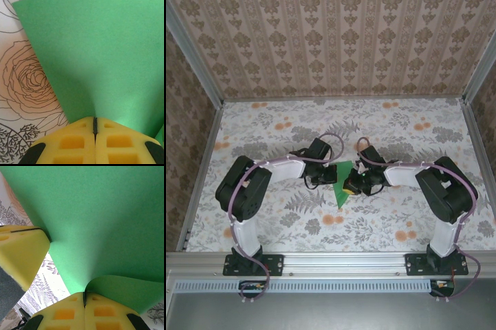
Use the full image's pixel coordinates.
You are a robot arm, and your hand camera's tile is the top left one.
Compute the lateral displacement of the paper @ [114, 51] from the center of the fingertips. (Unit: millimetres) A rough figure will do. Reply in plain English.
Lining my fingers up with the paper @ [114, 51] takes a sideways move of 11 mm to the right.
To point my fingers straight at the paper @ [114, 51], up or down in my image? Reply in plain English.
Pointing the TCP at the paper @ [114, 51] means moving it in the image up.
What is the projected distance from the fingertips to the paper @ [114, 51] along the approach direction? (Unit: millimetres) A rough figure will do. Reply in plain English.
The axial distance from the jaws to the paper @ [114, 51] is 14 mm.
